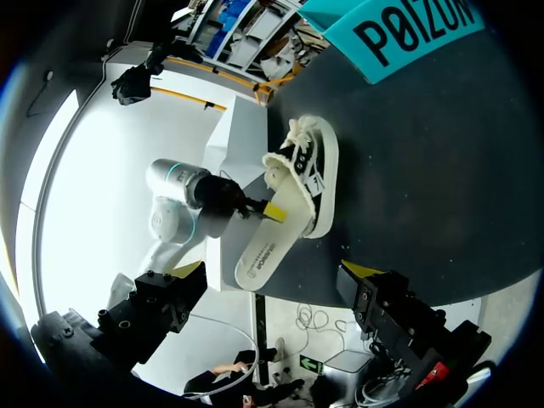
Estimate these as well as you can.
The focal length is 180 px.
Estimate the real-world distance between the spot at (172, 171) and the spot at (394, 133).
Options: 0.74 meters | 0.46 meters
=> 0.46 meters
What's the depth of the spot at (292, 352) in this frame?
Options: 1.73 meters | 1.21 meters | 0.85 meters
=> 1.21 meters
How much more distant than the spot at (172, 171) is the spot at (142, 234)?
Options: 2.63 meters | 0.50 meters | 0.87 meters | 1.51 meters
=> 0.87 meters
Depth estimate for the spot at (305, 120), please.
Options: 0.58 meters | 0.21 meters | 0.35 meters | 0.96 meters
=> 0.35 meters
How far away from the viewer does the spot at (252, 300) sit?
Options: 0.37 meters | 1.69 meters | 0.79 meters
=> 1.69 meters
